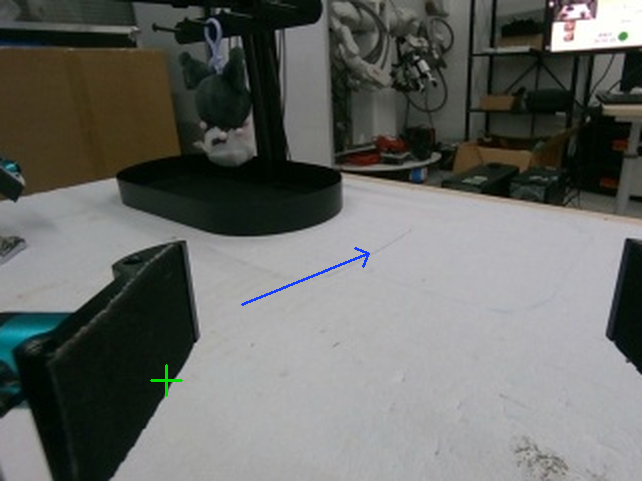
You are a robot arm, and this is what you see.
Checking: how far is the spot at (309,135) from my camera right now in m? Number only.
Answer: 2.57
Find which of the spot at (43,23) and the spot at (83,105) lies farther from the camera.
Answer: spot at (43,23)
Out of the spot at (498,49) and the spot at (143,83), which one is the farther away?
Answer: spot at (498,49)
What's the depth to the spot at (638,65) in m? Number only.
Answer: 1.41
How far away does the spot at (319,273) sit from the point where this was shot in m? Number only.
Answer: 0.31
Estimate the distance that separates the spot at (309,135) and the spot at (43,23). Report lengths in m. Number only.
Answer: 1.40
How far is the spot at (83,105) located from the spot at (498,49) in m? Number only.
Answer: 2.44
